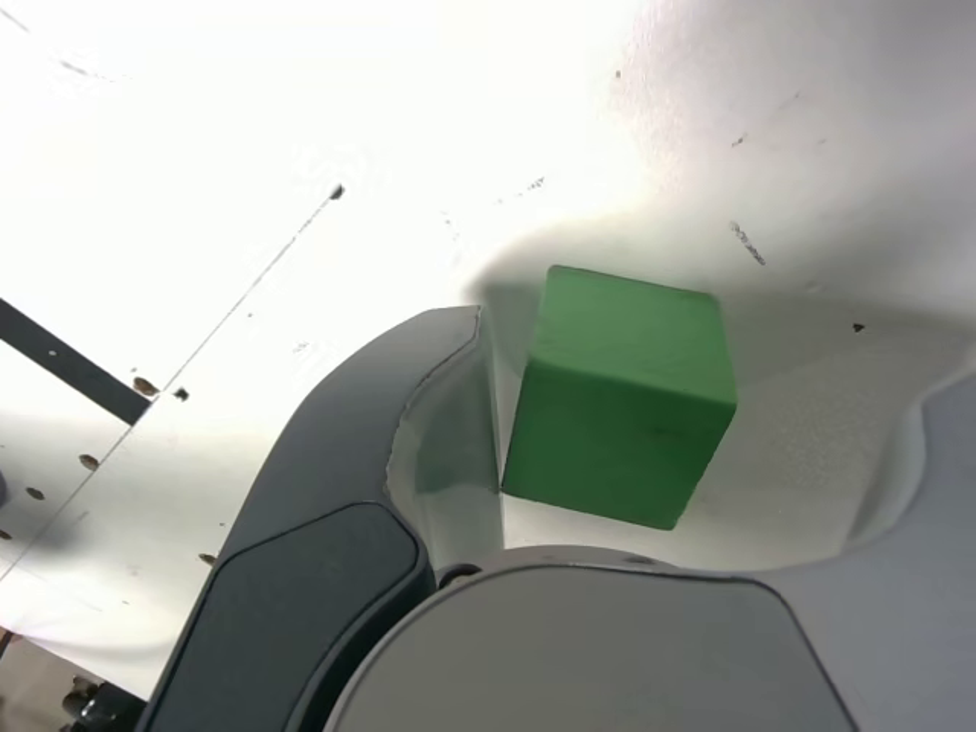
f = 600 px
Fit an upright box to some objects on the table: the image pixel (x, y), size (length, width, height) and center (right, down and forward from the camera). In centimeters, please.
- green cube: [627, 398]; [3.8, 3.2, 4.5]; [2.8, 0.4, 13.2] cm

